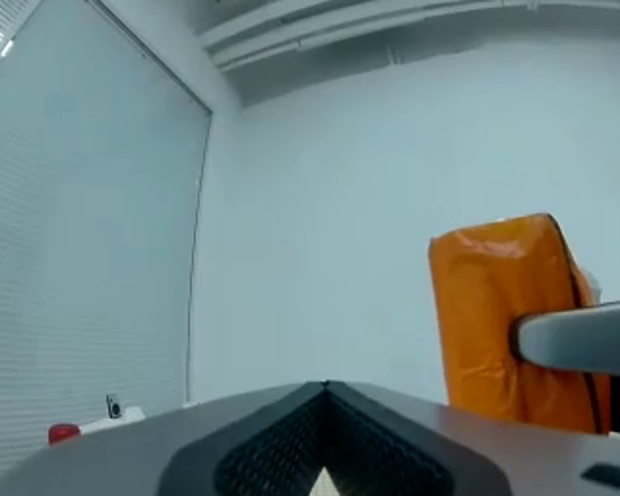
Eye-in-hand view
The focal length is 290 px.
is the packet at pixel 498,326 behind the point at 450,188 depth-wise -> No.
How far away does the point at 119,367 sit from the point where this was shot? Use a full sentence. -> The point at 119,367 lies at roughly 93.3 cm from the camera.
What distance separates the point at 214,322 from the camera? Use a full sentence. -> The z-distance from the camera to the point at 214,322 is 145.2 cm.
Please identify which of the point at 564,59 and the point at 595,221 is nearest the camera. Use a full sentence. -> From the camera's viewpoint, the closer of the point at 564,59 and the point at 595,221 is the point at 595,221.
